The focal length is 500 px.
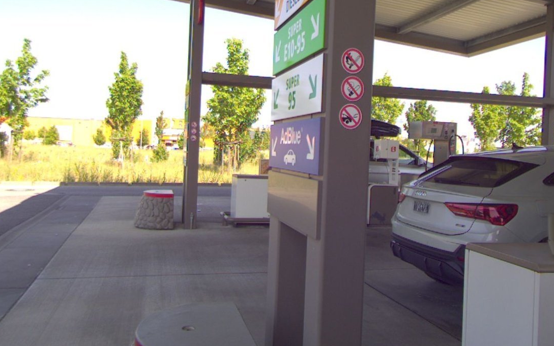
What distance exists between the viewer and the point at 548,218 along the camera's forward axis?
9.34 ft

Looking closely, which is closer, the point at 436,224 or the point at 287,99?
the point at 287,99

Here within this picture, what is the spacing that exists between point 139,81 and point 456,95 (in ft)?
53.4

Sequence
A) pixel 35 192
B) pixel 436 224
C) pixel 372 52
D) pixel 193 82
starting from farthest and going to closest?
pixel 35 192 > pixel 193 82 > pixel 436 224 > pixel 372 52

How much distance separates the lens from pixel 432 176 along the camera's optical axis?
4898 millimetres

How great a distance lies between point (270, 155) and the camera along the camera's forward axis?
261 centimetres

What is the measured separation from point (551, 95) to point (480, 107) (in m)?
19.6

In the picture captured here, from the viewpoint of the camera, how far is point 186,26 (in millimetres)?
9116

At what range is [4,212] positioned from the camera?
9.18 meters

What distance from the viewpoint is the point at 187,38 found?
9.31 metres

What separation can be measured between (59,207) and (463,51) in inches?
518

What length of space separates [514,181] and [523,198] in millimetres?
187

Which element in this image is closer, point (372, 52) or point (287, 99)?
point (372, 52)

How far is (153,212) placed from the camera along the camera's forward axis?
340 inches

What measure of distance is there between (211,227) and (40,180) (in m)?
11.3

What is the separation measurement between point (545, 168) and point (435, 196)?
93 cm

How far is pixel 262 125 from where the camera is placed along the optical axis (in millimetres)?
2903

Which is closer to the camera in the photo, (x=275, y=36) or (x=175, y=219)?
(x=275, y=36)

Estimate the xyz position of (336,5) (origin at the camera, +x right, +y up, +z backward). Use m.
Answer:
(0.23, 0.64, -1.99)

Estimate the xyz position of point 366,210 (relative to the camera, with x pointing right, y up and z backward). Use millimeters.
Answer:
(1735, -692, -9939)

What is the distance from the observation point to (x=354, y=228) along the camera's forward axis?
898 centimetres

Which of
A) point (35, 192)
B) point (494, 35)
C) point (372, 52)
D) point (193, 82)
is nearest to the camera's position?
point (372, 52)

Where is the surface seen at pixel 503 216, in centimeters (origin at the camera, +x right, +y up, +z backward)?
(186, -34, -425)
